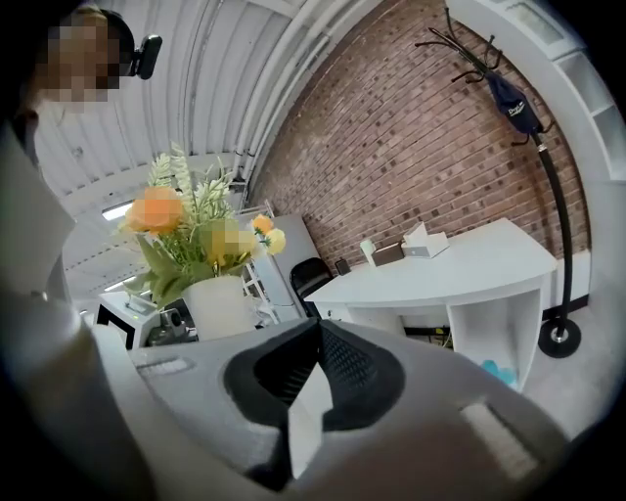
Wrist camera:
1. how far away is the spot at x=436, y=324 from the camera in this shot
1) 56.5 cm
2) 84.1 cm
2
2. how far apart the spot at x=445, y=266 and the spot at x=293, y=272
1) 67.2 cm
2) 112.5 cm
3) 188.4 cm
2
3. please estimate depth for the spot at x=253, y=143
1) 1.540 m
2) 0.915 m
1
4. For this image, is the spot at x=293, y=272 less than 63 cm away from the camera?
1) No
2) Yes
1
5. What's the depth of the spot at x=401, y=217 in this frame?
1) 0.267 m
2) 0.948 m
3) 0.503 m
2
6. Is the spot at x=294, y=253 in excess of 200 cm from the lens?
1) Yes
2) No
2
